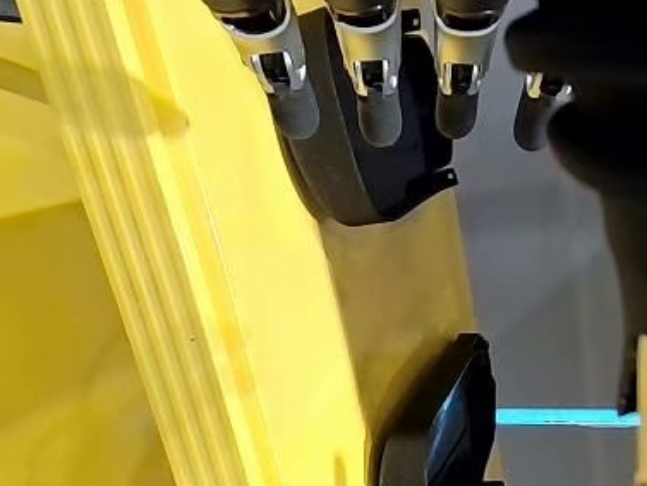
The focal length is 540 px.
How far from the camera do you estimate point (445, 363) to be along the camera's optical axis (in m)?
0.46

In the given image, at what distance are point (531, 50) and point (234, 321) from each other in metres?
0.20

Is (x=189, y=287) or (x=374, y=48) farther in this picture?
(x=189, y=287)

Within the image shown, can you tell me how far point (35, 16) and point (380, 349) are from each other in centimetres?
26.4

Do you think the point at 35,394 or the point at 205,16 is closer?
the point at 205,16

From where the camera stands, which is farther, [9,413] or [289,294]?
[9,413]

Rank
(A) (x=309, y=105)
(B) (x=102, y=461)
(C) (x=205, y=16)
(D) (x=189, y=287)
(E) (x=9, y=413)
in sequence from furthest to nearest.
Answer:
(B) (x=102, y=461) > (E) (x=9, y=413) > (C) (x=205, y=16) > (D) (x=189, y=287) > (A) (x=309, y=105)

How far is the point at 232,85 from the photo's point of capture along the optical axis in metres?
0.27

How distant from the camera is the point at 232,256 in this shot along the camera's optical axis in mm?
248

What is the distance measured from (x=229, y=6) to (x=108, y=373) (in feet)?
1.92

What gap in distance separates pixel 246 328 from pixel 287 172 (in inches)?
3.73

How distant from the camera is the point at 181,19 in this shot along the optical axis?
24.2cm

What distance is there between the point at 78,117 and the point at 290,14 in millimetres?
139

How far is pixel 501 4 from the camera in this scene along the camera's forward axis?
0.12m

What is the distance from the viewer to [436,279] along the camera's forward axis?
0.50 meters

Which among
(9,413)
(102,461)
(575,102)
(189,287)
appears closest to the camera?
(575,102)

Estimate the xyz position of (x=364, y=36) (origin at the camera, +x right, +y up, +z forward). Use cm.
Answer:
(1.1, 5.4, 14.3)

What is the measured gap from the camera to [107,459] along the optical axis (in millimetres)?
609

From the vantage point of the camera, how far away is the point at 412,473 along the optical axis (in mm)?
321

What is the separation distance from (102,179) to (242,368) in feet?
0.32

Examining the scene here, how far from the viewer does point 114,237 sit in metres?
0.24

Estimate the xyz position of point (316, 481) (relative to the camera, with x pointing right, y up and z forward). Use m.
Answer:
(-0.003, -0.125, 0.279)

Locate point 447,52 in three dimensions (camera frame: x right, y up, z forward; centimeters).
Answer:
(3.4, 5.3, 14.7)
